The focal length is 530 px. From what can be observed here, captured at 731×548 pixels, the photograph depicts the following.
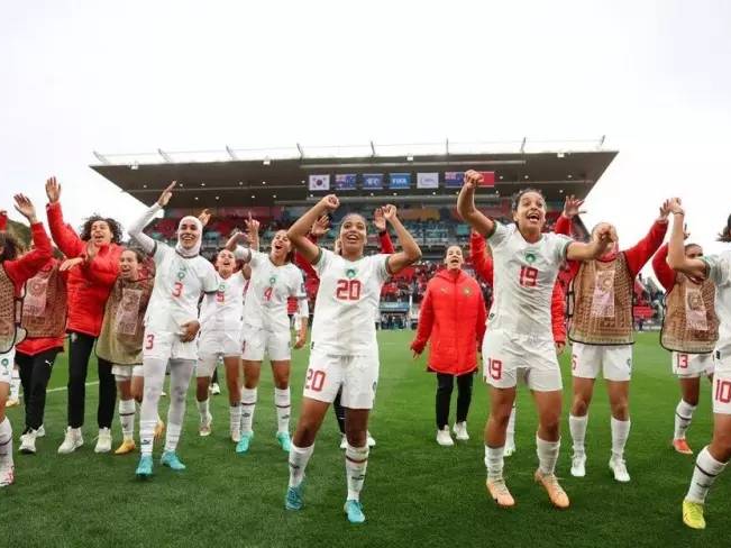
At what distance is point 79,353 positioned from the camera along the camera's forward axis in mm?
6168

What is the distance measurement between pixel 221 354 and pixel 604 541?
4906mm

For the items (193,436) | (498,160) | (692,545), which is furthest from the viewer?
(498,160)

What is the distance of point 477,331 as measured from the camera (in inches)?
276

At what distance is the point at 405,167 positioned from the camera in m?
44.8

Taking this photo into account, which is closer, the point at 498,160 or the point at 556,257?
the point at 556,257

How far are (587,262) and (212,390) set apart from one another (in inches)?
293

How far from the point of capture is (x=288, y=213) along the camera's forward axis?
2125 inches

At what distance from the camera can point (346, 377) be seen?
14.0 ft

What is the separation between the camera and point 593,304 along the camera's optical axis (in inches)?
212

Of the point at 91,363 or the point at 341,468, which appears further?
the point at 91,363

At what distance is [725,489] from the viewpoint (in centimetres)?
497

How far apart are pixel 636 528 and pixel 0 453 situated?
5.61 meters

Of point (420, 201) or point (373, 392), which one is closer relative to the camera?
point (373, 392)

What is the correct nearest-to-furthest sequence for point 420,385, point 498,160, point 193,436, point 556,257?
point 556,257 → point 193,436 → point 420,385 → point 498,160

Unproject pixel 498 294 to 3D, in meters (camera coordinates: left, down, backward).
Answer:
(-1.17, 0.18, -4.68)

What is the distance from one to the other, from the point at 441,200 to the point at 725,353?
4842 centimetres

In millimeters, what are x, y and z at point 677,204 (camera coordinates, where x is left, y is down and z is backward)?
(-2517, -558, -4290)

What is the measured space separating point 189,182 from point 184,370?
43.9m

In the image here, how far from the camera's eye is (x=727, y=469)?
5613 millimetres

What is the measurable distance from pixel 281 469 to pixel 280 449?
2.89 feet

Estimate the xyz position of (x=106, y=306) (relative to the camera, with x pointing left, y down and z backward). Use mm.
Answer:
(3212, 395, -6483)

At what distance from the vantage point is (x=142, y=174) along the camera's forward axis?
145 ft
